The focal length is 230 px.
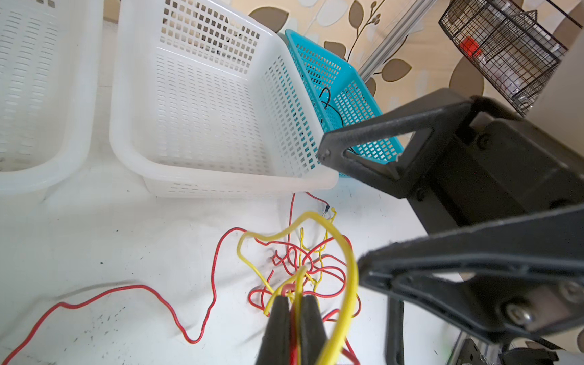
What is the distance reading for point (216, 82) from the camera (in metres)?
0.43

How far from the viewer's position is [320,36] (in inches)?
24.46

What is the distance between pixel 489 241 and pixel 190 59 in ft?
1.61

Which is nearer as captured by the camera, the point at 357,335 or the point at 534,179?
the point at 534,179

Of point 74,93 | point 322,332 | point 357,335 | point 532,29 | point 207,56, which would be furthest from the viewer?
point 532,29

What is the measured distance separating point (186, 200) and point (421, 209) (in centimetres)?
26.6

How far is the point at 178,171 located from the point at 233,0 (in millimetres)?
434

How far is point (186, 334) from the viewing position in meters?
0.23

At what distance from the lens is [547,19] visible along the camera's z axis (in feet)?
1.59

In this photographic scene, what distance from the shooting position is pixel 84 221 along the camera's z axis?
0.743ft

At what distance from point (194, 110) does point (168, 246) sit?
0.695 ft

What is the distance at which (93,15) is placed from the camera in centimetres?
21.9

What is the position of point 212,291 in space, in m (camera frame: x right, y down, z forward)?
(-0.090, 0.116, 0.258)

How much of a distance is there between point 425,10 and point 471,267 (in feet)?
2.78

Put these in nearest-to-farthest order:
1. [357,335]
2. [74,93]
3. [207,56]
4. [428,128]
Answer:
[428,128] < [74,93] < [357,335] < [207,56]

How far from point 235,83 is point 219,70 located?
38 mm

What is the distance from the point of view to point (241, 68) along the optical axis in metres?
0.47

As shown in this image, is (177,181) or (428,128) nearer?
(428,128)

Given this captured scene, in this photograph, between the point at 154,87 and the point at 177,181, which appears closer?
the point at 177,181

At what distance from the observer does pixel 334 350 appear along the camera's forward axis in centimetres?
6.4

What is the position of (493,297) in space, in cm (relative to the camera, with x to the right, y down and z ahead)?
(8.0, 4.3, 8.8)

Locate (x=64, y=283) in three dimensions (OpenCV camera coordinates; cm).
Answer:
(-19.7, 8.1, 19.9)

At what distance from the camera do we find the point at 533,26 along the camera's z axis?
1.602 ft
